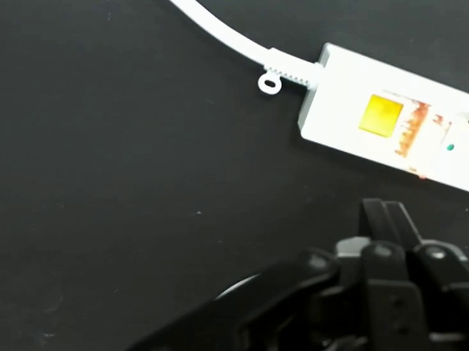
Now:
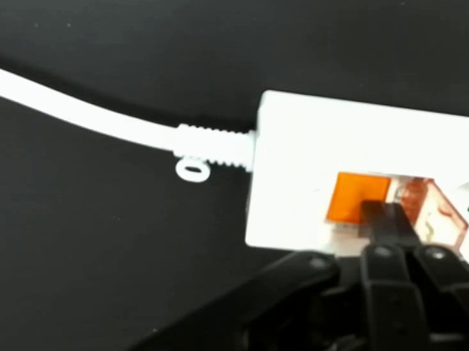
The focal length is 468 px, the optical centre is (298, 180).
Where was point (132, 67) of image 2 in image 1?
[251, 0]
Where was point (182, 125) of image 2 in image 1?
[272, 48]
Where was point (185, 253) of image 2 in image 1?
[235, 156]
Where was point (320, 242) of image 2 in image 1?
[352, 144]
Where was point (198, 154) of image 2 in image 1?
[279, 70]
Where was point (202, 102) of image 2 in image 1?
[288, 36]
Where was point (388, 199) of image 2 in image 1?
[399, 121]
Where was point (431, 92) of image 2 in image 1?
[436, 67]
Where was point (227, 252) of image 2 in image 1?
[266, 162]
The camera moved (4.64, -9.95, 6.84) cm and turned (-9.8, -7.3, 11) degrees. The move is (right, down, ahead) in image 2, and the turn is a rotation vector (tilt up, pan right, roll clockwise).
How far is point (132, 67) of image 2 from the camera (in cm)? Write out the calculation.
Match in image 1: (251, 0)
Lens distortion: small
Corrected for the turn = (251, 0) rotated by (9.8, 7.3, -11) degrees = (265, -89)
Parallax in y = -89 - 67 = -156 px
Pixels from centre = -89 - 180 = -269 px
Depth = (focal length * move down - pixels from centre * move ahead) / parallax = (468 * (-9.95) - (-269) * 6.84) / (-156) = (-4656.6 - (-1839.96)) / (-156) = -2816.64 / (-156) = 18.1 cm
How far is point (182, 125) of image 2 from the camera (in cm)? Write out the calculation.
Match in image 1: (272, 48)
Lens distortion: small
Corrected for the turn = (272, 48) rotated by (9.8, 7.3, -11) degrees = (297, -41)
Parallax in y = -41 - 125 = -166 px
Pixels from centre = -41 - 180 = -221 px
Depth = (focal length * move down - pixels from centre * move ahead) / parallax = (468 * (-9.95) - (-221) * 6.84) / (-166) = (-4656.6 - (-1511.64)) / (-166) = -3144.96 / (-166) = 18.9 cm
